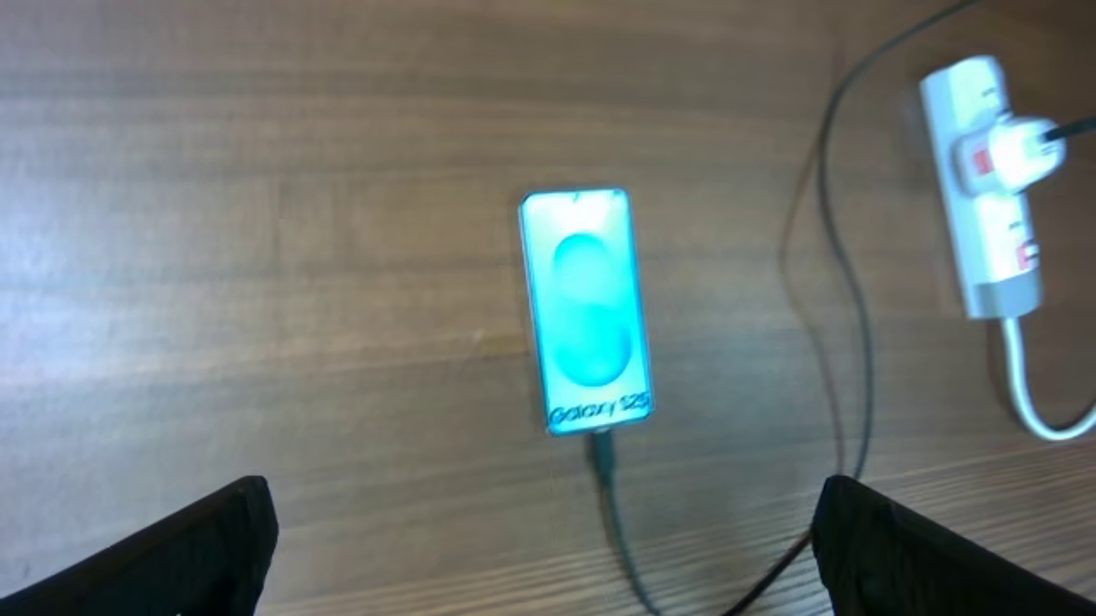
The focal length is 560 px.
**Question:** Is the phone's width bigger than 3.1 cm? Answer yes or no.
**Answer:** Yes.

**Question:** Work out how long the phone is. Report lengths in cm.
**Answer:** 14.6

